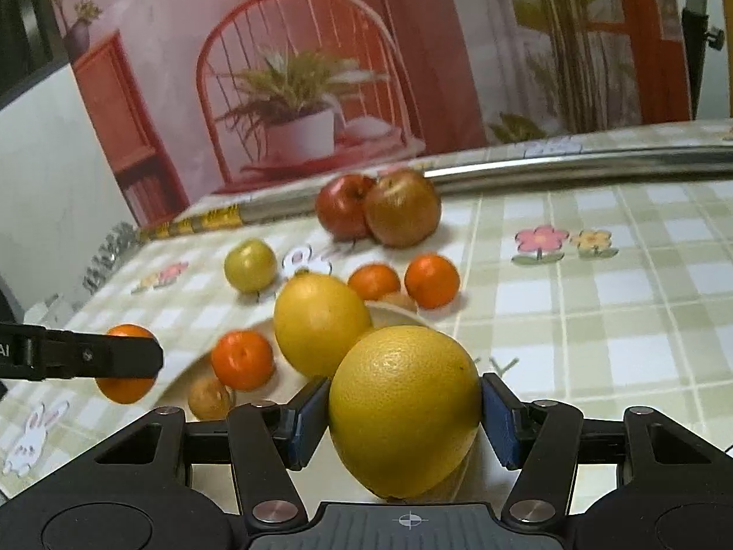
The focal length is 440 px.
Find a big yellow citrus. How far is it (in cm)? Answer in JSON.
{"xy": [405, 410], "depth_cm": 11.7}
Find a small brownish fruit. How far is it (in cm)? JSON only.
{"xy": [210, 399], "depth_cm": 23.1}
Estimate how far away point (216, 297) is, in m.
0.39
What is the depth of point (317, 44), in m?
0.67
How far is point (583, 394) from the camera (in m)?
0.20
